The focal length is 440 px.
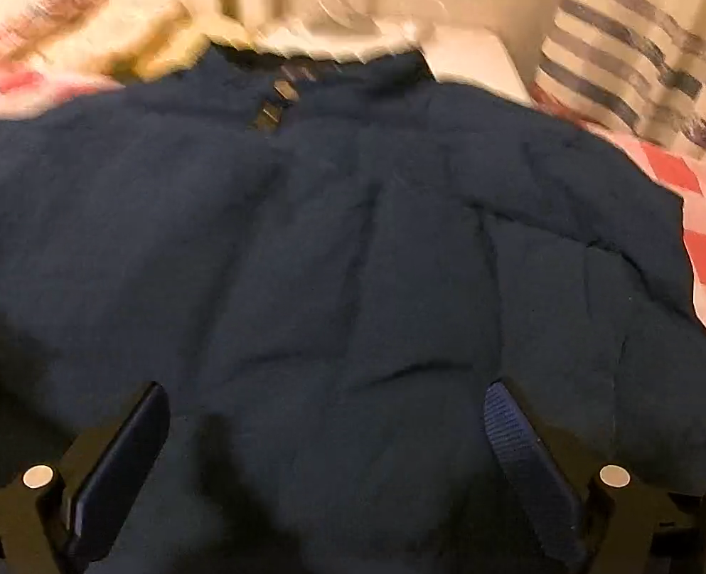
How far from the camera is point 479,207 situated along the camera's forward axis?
18.2 centimetres

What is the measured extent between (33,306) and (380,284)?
0.136 m

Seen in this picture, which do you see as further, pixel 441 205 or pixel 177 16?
pixel 177 16

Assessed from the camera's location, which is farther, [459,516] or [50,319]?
[50,319]

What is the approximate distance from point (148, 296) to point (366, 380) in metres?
0.081

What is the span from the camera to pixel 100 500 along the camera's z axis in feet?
0.215

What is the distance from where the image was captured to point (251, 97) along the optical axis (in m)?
0.288

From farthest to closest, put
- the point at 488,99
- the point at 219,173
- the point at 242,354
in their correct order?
1. the point at 488,99
2. the point at 219,173
3. the point at 242,354

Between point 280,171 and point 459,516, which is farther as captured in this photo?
point 280,171

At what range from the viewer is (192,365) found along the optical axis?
131 millimetres

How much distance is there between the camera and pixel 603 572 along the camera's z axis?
1.86 inches

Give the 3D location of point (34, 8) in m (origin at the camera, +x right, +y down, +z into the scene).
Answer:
(-0.686, -0.605, 0.619)

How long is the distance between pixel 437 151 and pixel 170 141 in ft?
0.484

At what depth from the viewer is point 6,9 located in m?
0.817

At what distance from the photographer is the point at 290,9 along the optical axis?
0.896 m

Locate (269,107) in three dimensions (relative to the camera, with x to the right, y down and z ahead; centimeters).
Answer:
(-5.6, -12.3, 28.0)

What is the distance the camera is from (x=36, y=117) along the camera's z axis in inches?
9.46

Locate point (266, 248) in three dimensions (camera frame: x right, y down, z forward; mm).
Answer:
(-31, -14, 157)

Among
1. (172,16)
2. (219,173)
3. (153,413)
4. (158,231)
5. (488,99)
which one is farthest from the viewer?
(172,16)

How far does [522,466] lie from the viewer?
0.282 ft

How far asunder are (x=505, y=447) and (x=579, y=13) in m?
0.774

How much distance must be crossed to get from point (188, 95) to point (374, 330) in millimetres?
256

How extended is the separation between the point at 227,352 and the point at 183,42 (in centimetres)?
90.0
